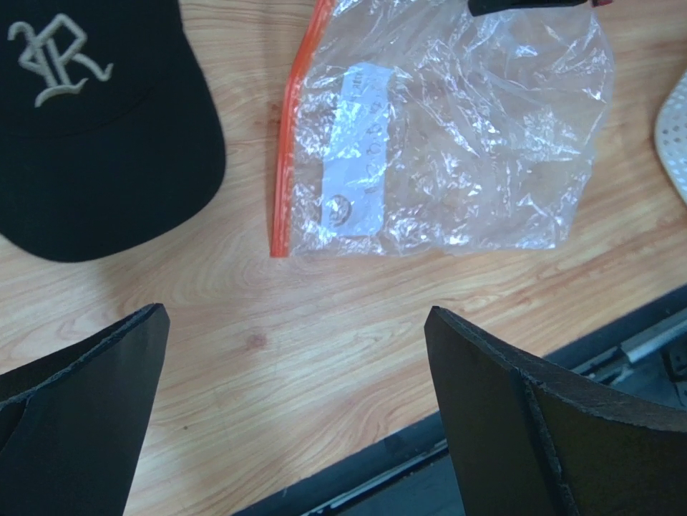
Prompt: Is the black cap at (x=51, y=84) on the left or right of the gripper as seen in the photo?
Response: left

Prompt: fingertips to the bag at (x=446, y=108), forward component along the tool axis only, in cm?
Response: 27.0 centimetres

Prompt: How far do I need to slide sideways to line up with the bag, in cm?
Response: right by 12.3 centimetres

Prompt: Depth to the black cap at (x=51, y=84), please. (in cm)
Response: 24.4 centimetres

